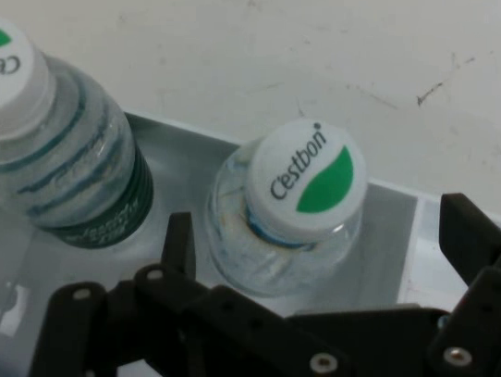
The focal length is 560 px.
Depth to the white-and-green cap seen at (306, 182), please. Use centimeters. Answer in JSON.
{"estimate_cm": 14.5}
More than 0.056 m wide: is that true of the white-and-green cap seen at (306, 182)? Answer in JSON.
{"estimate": false}
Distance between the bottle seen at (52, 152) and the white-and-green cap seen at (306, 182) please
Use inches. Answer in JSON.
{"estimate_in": 3.5}
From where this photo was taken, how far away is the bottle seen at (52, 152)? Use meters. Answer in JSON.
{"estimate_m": 0.186}
